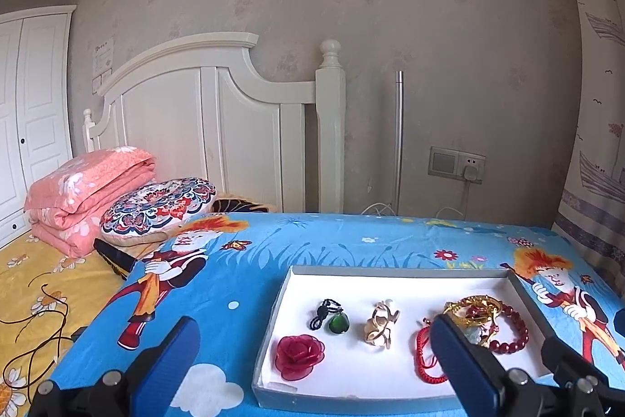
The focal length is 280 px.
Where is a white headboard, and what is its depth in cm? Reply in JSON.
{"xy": [191, 100], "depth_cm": 88.5}
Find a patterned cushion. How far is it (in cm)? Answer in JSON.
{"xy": [141, 217], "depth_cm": 61.9}
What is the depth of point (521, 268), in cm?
36.2
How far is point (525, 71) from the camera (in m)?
0.53
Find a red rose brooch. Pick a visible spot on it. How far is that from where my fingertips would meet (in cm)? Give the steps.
Where the fingertips would meet: at (314, 313), depth ≈ 13.1 cm
Red rose brooch: at (297, 354), depth ≈ 22.3 cm
Ahead = object depth − fingertip depth = 22.3 − 13.1 = 9.2 cm
Right of the fingertips ≈ -1.5 cm
Down from the fingertips ≈ 6.1 cm
Distance = √(ahead² + right² + down²) = √(9.2² + (-1.5)² + 6.1²) = 11.1 cm
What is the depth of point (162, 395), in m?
0.07
